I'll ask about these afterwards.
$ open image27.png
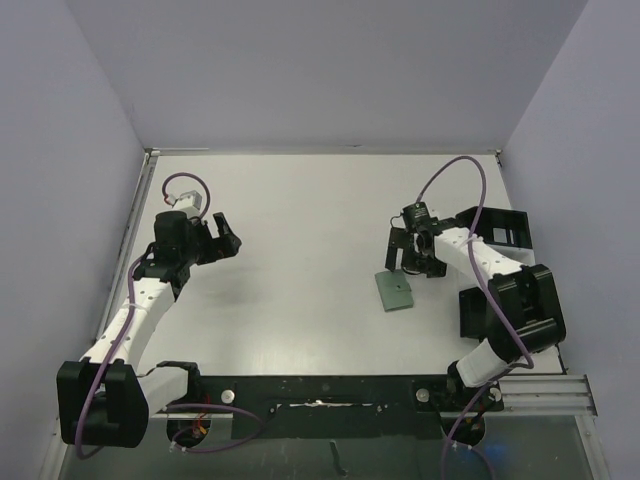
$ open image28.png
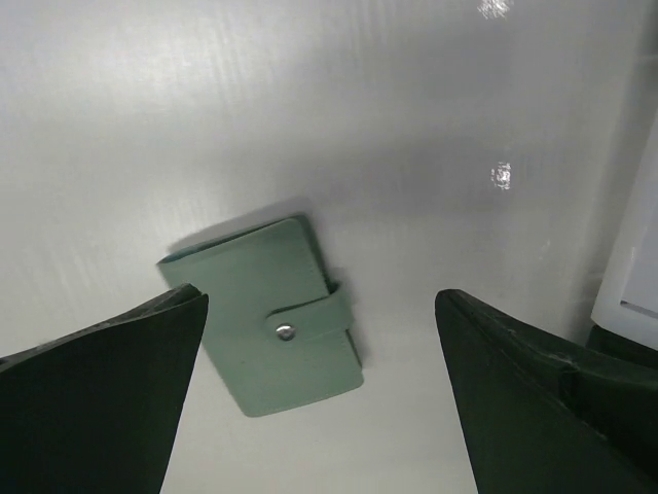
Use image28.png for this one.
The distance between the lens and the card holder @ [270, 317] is 202 mm.
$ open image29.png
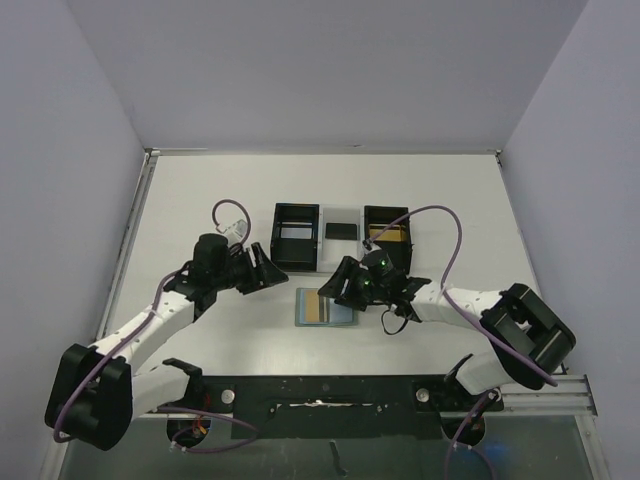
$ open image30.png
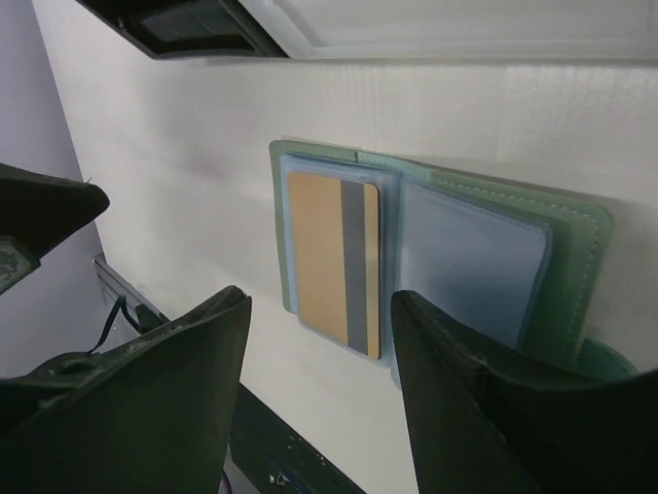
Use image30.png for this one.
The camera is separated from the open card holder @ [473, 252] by 145 mm.
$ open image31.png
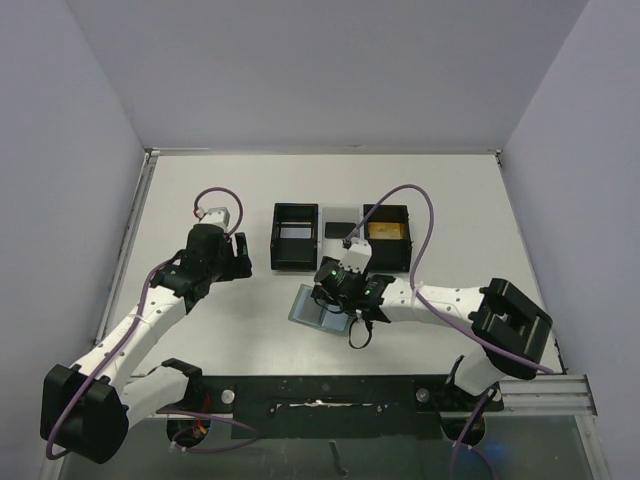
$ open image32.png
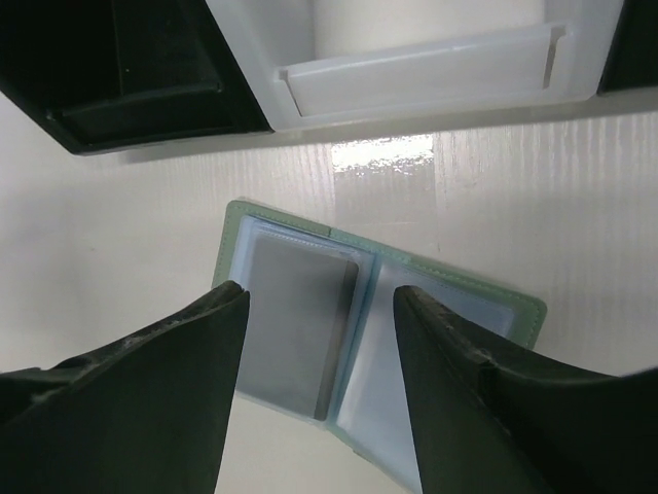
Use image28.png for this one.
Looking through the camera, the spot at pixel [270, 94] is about 179 mm away.
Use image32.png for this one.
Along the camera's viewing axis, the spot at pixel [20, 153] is 271 mm out.
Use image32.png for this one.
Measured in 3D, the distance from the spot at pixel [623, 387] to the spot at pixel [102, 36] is 267 mm.
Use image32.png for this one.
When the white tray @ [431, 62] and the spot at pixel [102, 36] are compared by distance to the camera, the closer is the white tray @ [431, 62].
